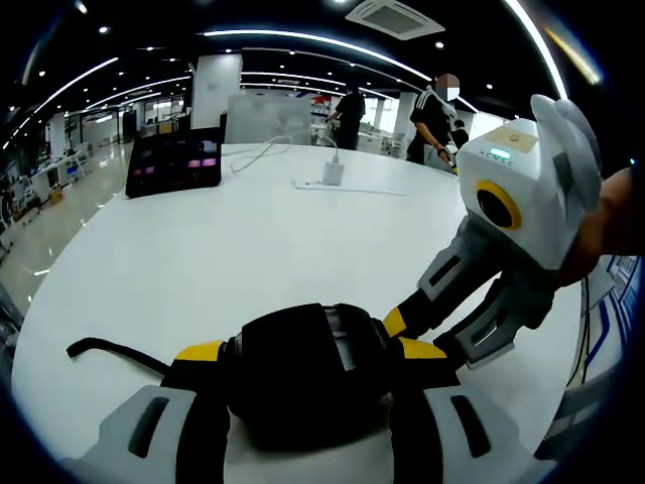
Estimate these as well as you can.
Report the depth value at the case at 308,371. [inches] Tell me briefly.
In this image, the depth of the case at 308,371 is roughly 2.8 inches.
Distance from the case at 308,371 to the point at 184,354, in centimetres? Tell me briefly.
distance from the point at 184,354 to the case at 308,371 is roughly 5.9 centimetres
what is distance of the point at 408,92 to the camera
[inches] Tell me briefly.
The distance from the camera to the point at 408,92 is 174.5 inches.
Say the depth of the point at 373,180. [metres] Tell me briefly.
In this image, the depth of the point at 373,180 is roughly 0.603 metres.
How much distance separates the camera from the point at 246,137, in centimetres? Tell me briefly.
The point at 246,137 appears at a camera distance of 92.5 centimetres.
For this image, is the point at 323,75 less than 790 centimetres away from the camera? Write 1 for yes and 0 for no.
1
